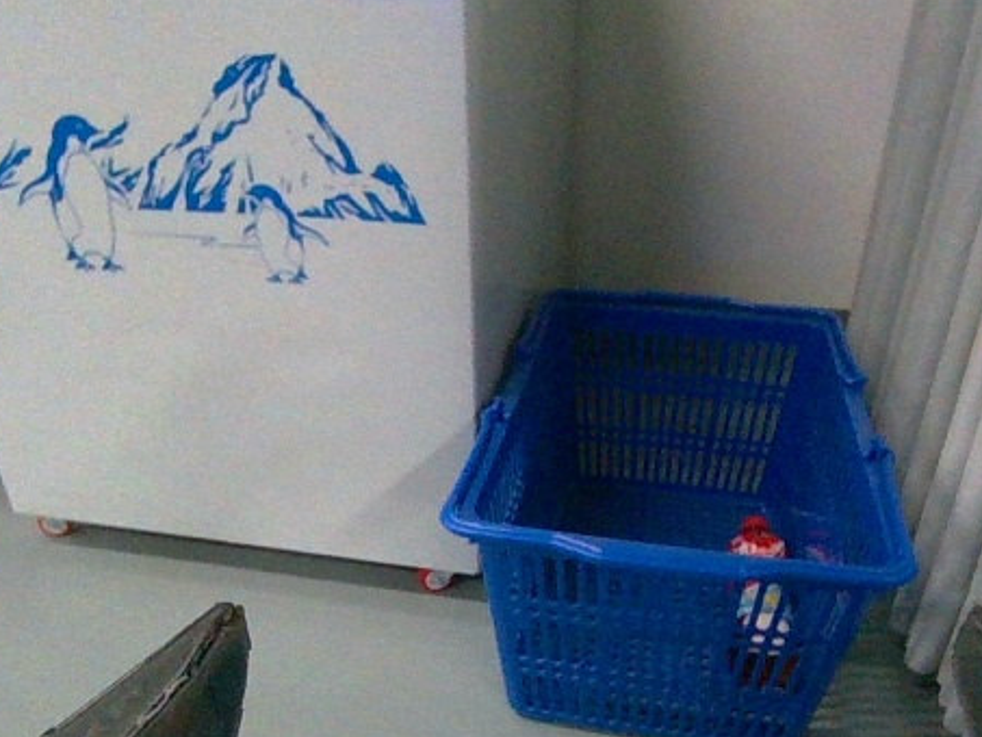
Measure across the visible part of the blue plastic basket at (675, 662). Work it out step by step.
True span ≈ 33.6 cm
Edges: (451, 494), (912, 546)
Span in pixels = √((912 − 451)² + (546 − 494)²) = 464 px
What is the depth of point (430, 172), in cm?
65.7
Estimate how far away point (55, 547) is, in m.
0.980
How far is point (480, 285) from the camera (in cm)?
71.7
